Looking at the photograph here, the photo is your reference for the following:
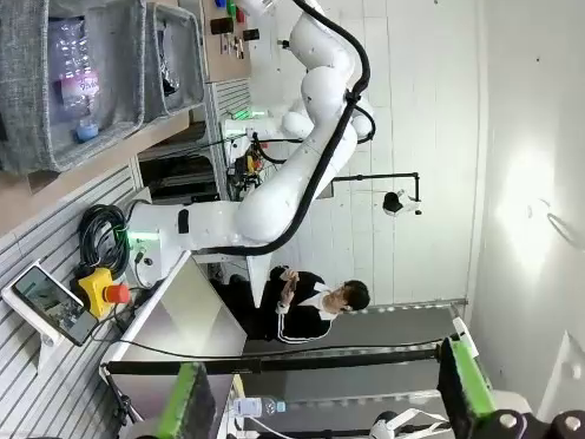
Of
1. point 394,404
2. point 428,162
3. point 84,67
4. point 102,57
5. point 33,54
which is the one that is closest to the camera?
point 33,54

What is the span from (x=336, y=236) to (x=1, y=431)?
375.7cm

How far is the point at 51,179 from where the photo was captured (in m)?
0.505

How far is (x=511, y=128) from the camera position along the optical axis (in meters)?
2.958

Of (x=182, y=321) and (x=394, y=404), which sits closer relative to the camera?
(x=182, y=321)

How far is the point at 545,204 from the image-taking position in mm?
2500

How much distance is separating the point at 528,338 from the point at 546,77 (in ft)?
6.241

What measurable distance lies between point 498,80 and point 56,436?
3.599 meters

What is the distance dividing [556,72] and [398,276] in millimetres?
2648

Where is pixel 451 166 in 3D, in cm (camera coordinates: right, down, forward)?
(144.7, -49.6, 370.5)

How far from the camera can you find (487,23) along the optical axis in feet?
10.120

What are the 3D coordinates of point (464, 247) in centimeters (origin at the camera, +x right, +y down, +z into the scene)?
(172.4, 26.2, 404.2)

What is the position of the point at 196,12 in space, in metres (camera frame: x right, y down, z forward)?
(-0.431, -0.931, 1.725)

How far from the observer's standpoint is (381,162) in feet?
12.349

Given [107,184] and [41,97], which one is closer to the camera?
[41,97]

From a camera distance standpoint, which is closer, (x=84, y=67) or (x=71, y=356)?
(x=84, y=67)

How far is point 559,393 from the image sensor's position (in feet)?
7.479

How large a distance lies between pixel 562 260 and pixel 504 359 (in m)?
1.432

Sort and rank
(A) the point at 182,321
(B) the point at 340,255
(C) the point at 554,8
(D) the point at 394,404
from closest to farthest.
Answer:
(A) the point at 182,321 < (C) the point at 554,8 < (D) the point at 394,404 < (B) the point at 340,255

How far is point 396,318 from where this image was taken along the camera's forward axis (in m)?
4.331

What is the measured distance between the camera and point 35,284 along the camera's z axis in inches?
23.59

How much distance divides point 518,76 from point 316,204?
212.9 centimetres

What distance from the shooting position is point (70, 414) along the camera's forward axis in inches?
26.42
